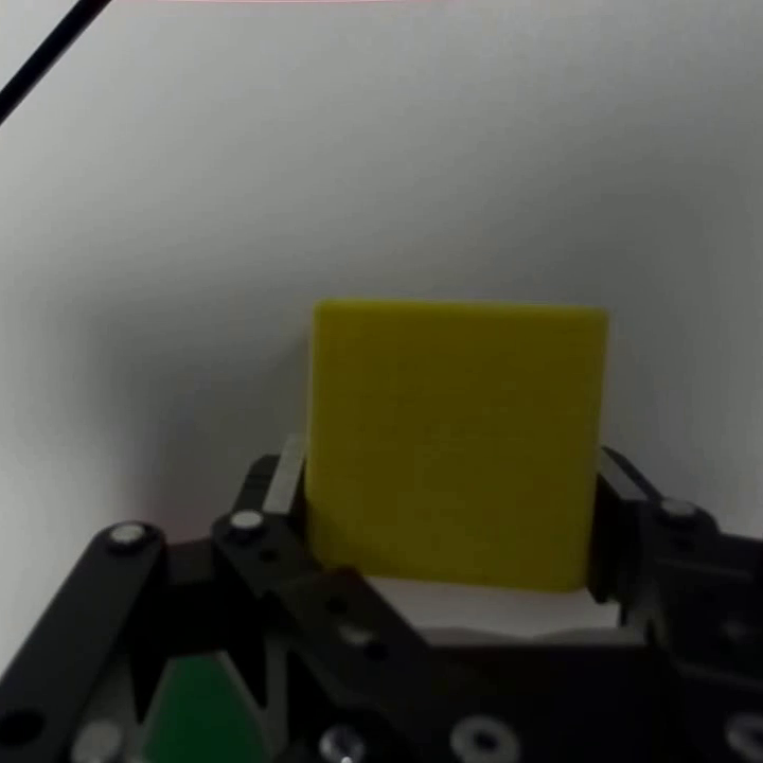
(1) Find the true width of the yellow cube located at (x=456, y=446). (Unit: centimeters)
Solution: 5.4 cm
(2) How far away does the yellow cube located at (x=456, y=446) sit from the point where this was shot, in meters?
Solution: 0.136 m
